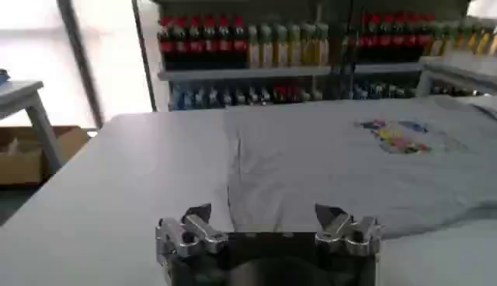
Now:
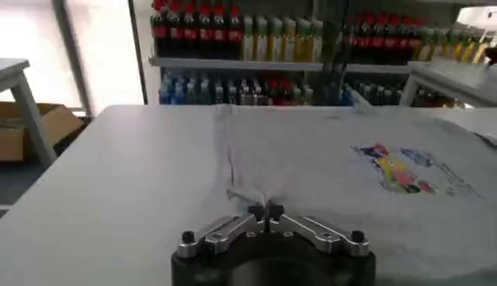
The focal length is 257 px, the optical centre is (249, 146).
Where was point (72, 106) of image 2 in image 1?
[87, 127]
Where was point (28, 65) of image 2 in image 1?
[42, 86]
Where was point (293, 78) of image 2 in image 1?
[302, 84]
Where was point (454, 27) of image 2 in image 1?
[465, 20]
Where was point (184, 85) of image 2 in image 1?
[193, 97]
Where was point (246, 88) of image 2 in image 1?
[255, 96]
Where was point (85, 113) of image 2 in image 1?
[98, 131]
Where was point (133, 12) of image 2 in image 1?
[140, 32]
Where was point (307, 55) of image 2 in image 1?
[315, 59]
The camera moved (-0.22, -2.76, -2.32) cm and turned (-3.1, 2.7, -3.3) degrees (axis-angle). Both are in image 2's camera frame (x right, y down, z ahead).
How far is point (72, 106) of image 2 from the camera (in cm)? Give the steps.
Match in image 1: (87, 127)
Lens distortion: small
With the camera's turn undone = (87, 127) rotated by (3.1, -2.7, 3.3) degrees = (70, 102)
Parallax in y = 102 - 106 = -4 px, too small to triangulate
Depth by eye ≈ 197.0 cm
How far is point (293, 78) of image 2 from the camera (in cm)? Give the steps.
Match in image 1: (302, 84)
Lens distortion: small
With the camera's turn undone = (302, 84) rotated by (3.1, -2.7, 3.3) degrees = (294, 73)
Parallax in y = 73 - 78 = -5 px, too small to triangulate
Depth by eye ≈ 155.1 cm
